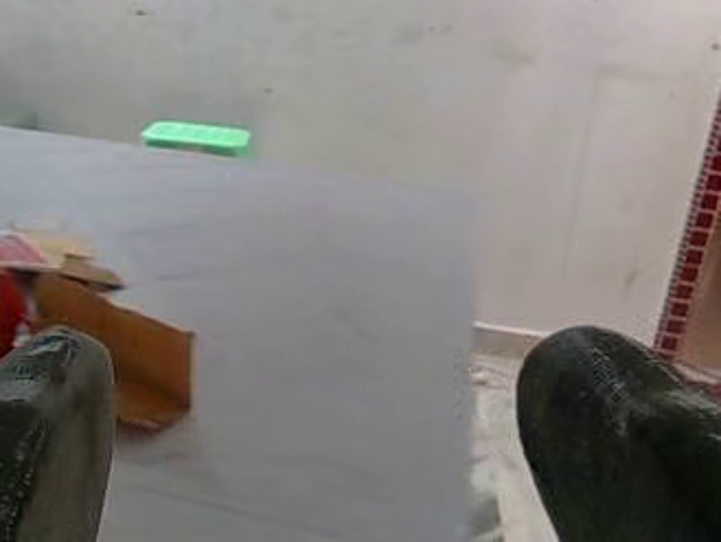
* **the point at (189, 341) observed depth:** 469 millimetres
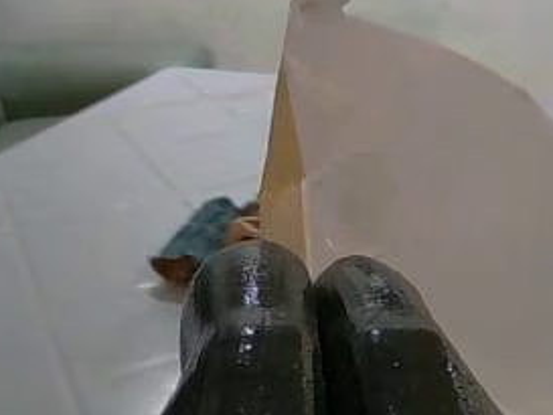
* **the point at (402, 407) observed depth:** 67 millimetres
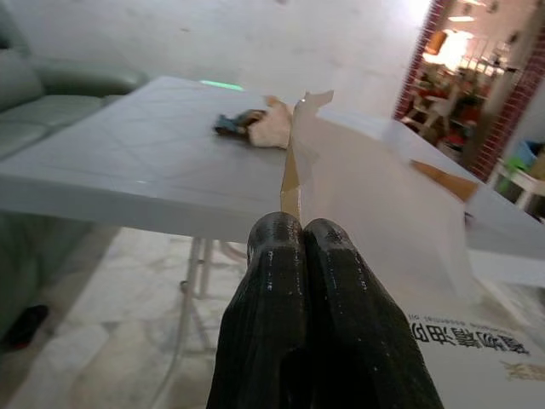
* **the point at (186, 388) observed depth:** 933 millimetres
